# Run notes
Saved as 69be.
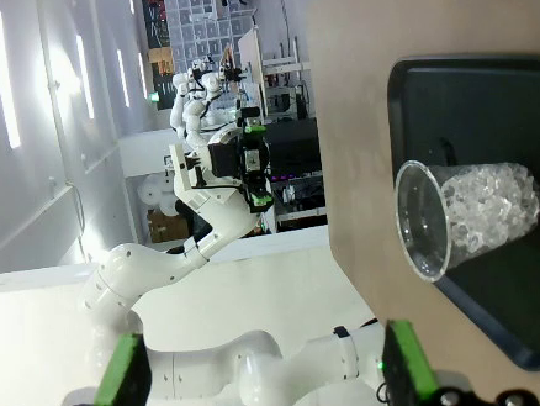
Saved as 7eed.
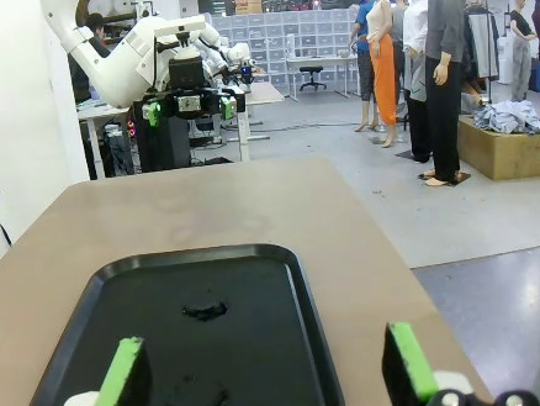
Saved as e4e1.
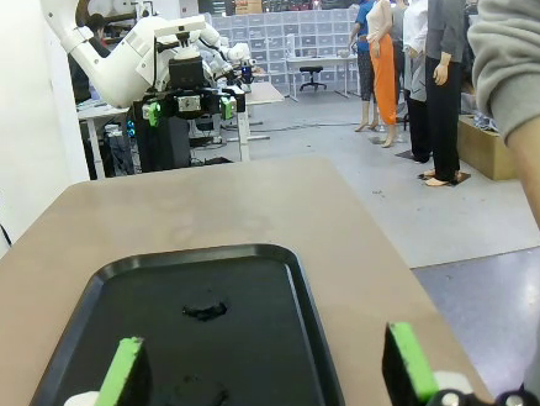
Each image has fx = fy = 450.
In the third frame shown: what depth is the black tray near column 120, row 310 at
0.48 m

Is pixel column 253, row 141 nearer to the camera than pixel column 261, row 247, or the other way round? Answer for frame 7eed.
pixel column 261, row 247

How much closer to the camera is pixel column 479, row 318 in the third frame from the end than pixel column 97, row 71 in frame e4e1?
0.27 m

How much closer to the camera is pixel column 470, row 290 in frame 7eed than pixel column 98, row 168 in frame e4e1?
0.84 m

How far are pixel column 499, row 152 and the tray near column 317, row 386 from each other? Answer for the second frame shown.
3.41 m

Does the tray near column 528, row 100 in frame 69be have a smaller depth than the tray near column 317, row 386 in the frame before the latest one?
yes

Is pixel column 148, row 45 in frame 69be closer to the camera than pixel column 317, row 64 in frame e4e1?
no

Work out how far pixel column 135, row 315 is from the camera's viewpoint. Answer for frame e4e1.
0.47 m

